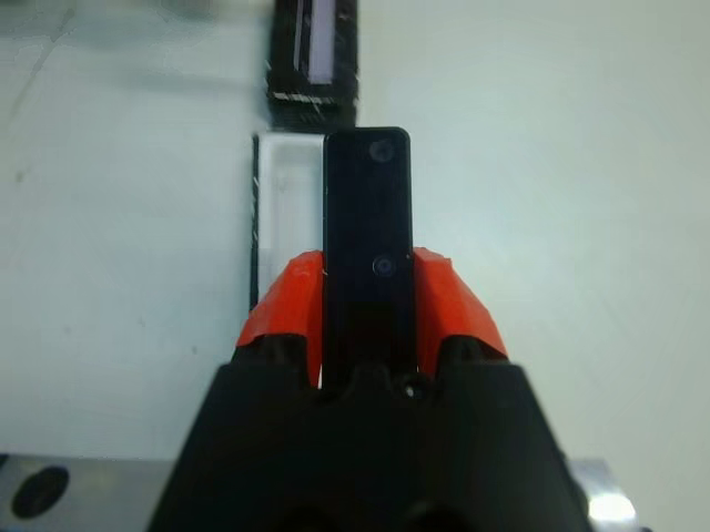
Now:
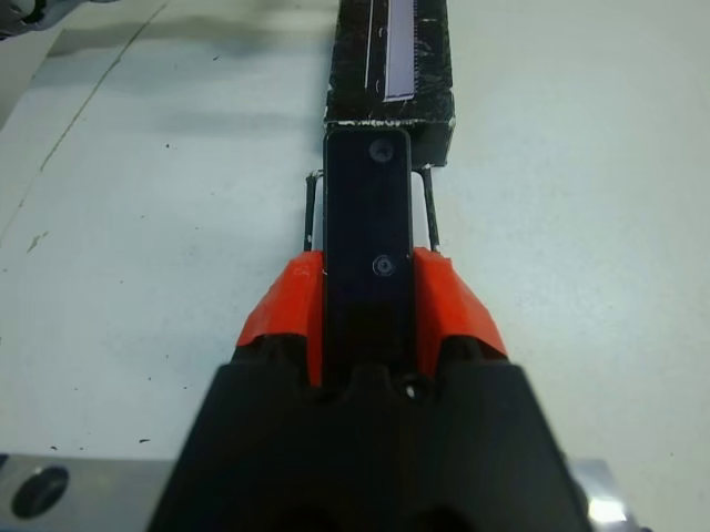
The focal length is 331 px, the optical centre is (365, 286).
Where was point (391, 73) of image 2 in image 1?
[314, 57]
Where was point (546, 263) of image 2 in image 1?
[419, 206]
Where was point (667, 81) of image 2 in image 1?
[517, 78]
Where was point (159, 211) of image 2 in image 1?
[125, 155]
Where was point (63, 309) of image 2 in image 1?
[52, 233]
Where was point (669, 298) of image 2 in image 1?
[491, 230]
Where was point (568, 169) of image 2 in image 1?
[440, 141]
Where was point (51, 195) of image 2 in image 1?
[24, 138]
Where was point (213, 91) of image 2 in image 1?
[164, 52]
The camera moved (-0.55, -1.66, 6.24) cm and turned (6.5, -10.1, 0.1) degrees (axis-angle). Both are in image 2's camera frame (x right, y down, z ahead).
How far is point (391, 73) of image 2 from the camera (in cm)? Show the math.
Match in image 1: (314, 57)
Lens distortion: small
Corrected for the turn = (314, 57) rotated by (-6.5, 10.1, -0.1) degrees = (374, 111)
Shift in y = 111 - 73 = 38 px
Pixels from centre = 111 - 286 = -175 px
Depth = (focal length · move down - pixels from centre · move ahead) / shift = (331 · (-1.66) - (-175) · 6.24) / 38 = (-549.46 - (-1092)) / 38 = 542.54 / 38 = 14.3 cm
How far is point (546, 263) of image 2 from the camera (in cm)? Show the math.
Match in image 1: (419, 206)
Lens distortion: small
Corrected for the turn = (419, 206) rotated by (-6.5, 10.1, -0.1) degrees = (479, 242)
Shift in x = 479 - 546 = -67 px
Pixels from centre = 479 - 365 = 114 px
Depth = (focal length · move right - pixels from centre · move ahead) / shift = (331 · (-0.55) - 114 · 6.24) / (-67) = (-182.05 - 711.36) / (-67) = -893.41 / (-67) = 13.3 cm
